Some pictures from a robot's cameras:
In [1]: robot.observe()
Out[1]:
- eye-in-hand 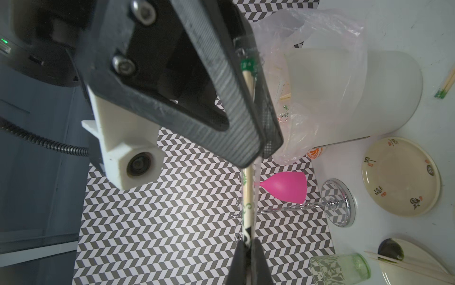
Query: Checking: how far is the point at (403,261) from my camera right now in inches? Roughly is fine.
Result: ~13 inches
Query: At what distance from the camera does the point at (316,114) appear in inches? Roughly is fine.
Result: ~9 inches
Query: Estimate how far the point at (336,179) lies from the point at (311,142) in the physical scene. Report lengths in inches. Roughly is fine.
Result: ~13 inches
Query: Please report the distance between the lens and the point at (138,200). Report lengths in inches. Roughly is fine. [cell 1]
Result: ~23 inches
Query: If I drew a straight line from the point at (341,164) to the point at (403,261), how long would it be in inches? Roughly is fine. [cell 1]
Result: ~10 inches
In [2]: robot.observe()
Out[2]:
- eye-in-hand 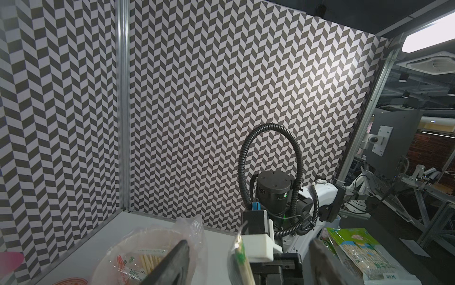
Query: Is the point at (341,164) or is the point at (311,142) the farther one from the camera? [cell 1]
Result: the point at (341,164)
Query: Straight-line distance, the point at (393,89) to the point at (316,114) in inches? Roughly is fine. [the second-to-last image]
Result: ~5 inches
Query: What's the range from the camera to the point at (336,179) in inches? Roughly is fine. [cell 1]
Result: ~20 inches
